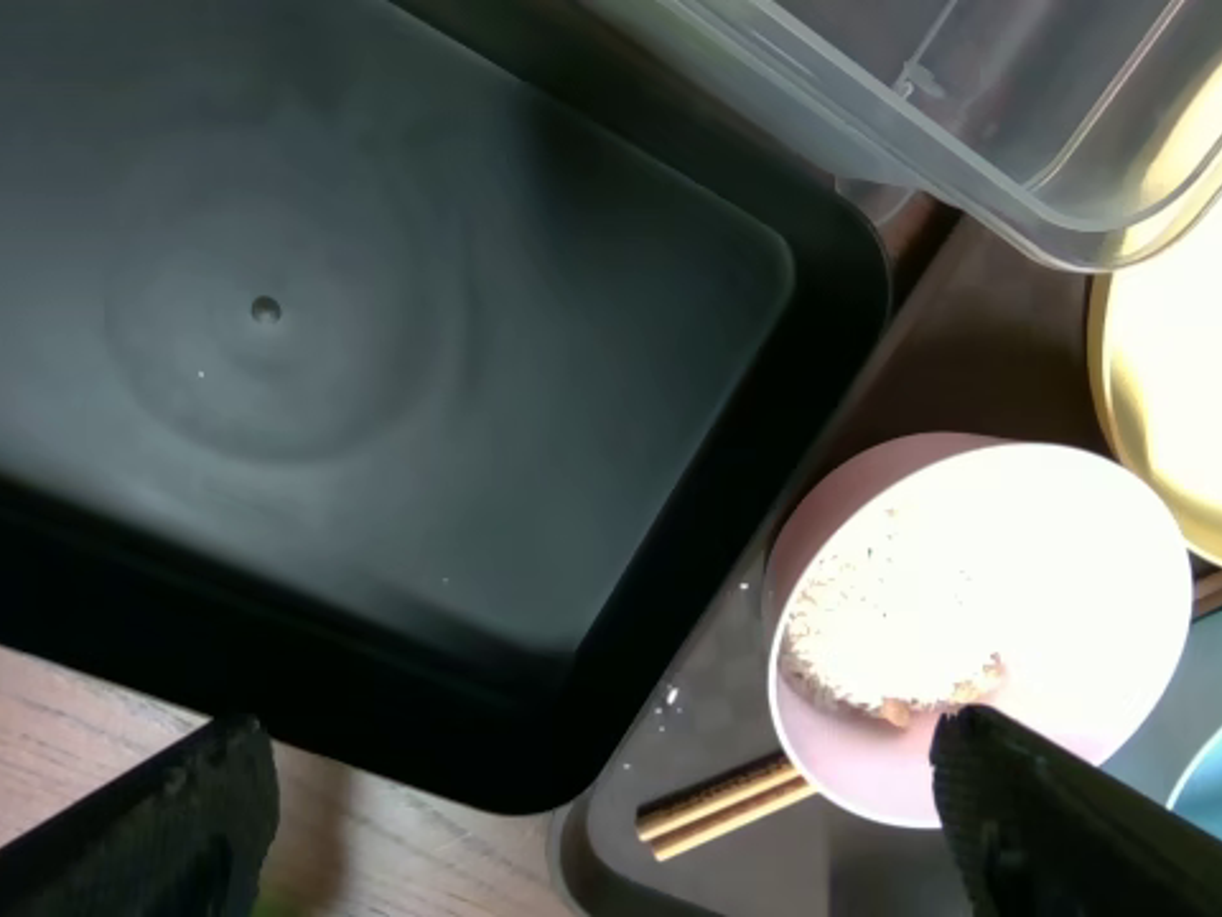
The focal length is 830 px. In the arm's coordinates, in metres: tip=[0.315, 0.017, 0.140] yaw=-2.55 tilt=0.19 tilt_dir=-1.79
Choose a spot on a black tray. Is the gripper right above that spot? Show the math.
Black tray: pixel (324, 345)
Spot straight below the gripper: (526, 410)
Offset right in the picture ≈ -0.054 m
Offset up in the picture ≈ 0.020 m
Picture right, in the arm's axes = (cos(yaw), sin(yaw)) = (cos(-2.55), sin(-2.55)) = (-0.830, -0.558)
Picture up, in the arm's axes = (-sin(yaw), cos(yaw)) = (0.558, -0.830)
Move = offset right × picture right + offset up × picture up = -0.054 × (-0.830, -0.558) + 0.020 × (0.558, -0.830) = (0.056, 0.014) m
Target = tip + move = (0.315, 0.017) + (0.056, 0.014) = (0.371, 0.031) m
Distance to move = √(0.056² + 0.014²) = 0.058 m
Lined up (within 0.02 m)? 0.058 ≥ 0.02, so no
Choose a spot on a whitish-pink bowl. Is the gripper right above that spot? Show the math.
Whitish-pink bowl: pixel (1065, 536)
Spot straight below the gripper: (526, 410)
Offset right in the picture ≈ 0.158 m
Offset up in the picture ≈ -0.036 m
Picture right, in the arm's axes = (cos(yaw), sin(yaw)) = (cos(-2.55), sin(-2.55)) = (-0.830, -0.558)
Picture up, in the arm's axes = (-sin(yaw), cos(yaw)) = (0.558, -0.830)
Move = offset right × picture right + offset up × picture up = 0.158 × (-0.830, -0.558) + (-0.036) × (0.558, -0.830) = (-0.151, -0.058) m
Target = tip + move = (0.315, 0.017) + (-0.151, -0.058) = (0.164, -0.041) m
Distance to move = √((-0.151)² + (-0.058)²) = 0.162 m
Lined up (within 0.02 m)? 0.162 ≥ 0.02, so no
